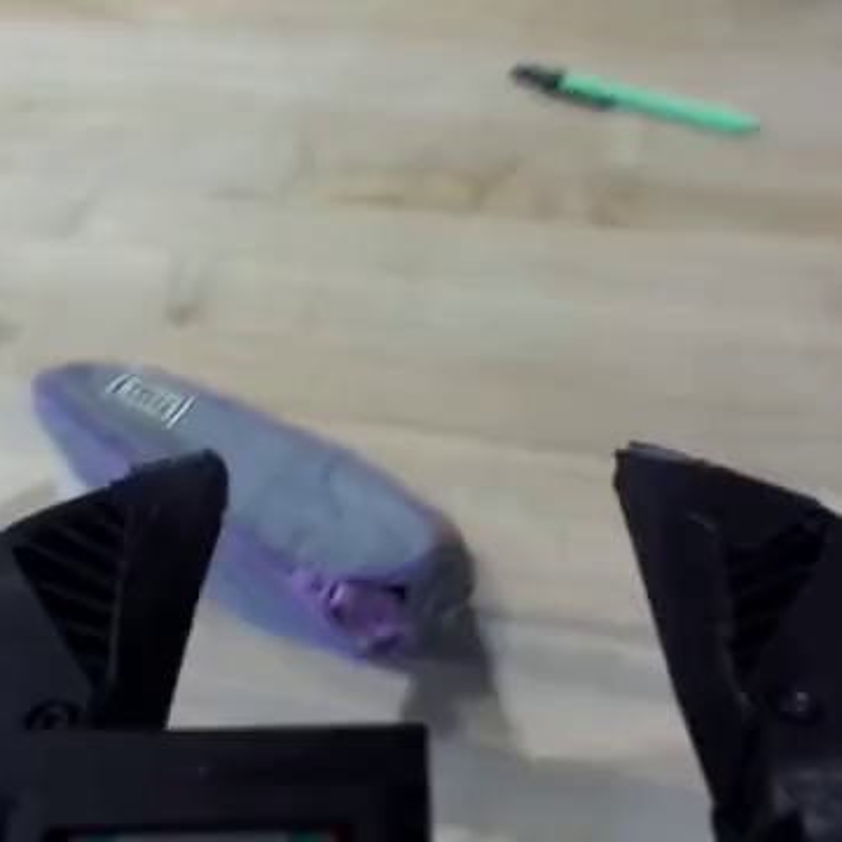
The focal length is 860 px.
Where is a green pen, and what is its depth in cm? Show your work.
Location: (595, 92)
Edges: (512, 72), (753, 130)
Span in the image = sqrt((753 - 512)^2 + (130 - 72)^2) = 248 px
Real span: about 14.6 cm
Distance = focal length * real span / span in the image = 860 * 14.6 / 248 = 50.6 cm
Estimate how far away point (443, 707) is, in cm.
40.2
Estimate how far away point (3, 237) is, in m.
0.540
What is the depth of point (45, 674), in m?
0.115
